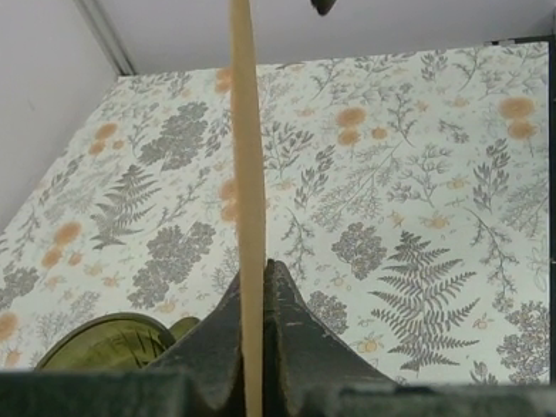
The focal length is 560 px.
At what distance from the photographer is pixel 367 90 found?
2.530 feet

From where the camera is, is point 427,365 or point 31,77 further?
point 31,77

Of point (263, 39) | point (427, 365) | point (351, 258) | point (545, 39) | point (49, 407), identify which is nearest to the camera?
point (49, 407)

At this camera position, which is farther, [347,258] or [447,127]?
[447,127]

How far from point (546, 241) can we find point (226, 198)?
14.42 inches

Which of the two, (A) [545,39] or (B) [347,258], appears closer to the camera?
(B) [347,258]

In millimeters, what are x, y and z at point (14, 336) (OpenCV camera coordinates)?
(-310, 151, 650)

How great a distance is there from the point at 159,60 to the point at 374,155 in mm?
517

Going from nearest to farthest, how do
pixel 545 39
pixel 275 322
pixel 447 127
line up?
pixel 275 322 → pixel 447 127 → pixel 545 39

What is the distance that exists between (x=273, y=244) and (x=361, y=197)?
0.11 m

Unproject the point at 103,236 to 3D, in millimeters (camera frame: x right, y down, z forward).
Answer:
(-228, 37, 723)

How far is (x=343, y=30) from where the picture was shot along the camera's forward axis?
869mm

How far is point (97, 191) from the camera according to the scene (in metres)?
0.80

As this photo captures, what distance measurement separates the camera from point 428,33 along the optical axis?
841 millimetres

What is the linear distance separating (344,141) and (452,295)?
0.26 m

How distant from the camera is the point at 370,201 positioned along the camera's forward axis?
63.3 cm

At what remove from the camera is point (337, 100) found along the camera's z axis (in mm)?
775

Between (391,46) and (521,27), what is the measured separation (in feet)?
0.61

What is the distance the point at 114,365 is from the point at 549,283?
383 mm

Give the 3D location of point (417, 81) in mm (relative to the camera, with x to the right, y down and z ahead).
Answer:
(188, -171, 752)

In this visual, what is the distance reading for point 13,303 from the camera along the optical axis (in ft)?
2.25

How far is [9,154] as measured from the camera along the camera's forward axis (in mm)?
820

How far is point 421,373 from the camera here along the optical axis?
1.585ft
